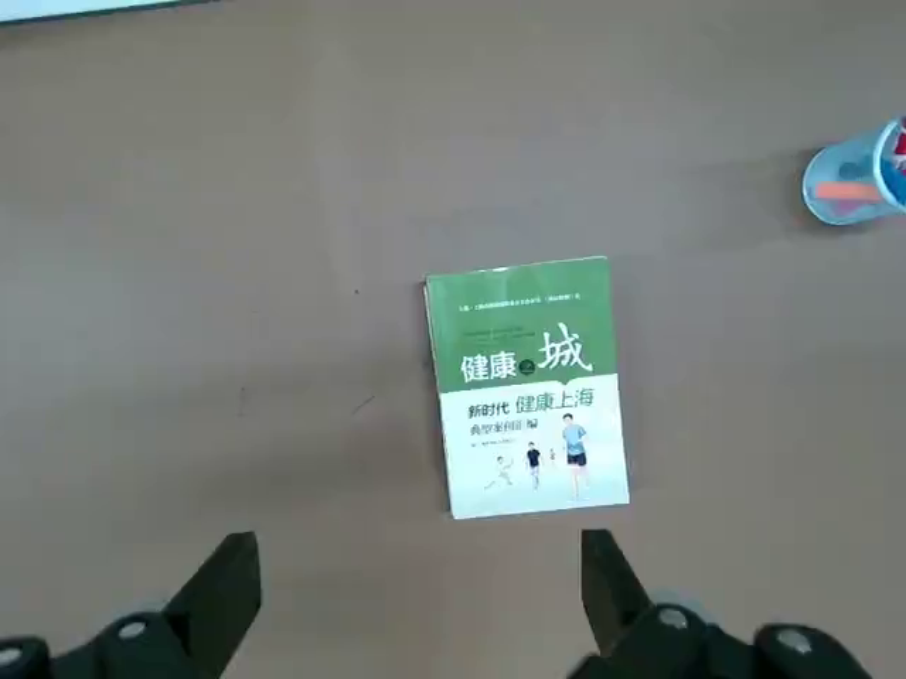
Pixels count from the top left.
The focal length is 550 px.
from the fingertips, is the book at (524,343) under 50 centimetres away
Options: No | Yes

Yes

